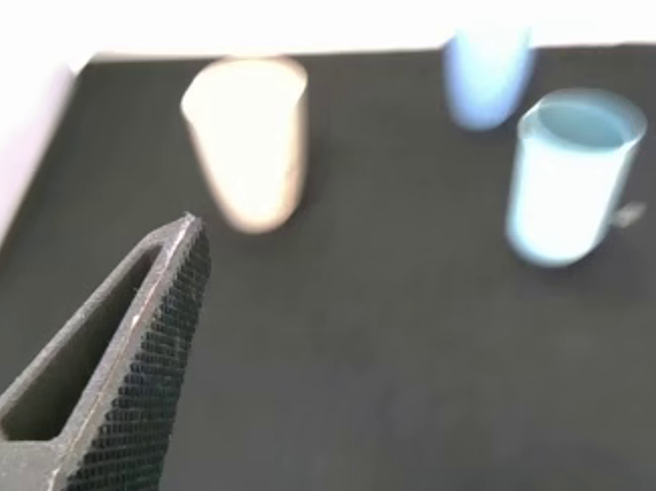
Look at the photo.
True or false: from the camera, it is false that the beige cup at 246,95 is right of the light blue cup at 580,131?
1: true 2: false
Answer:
1
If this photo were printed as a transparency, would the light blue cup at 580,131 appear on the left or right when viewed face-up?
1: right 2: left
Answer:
1
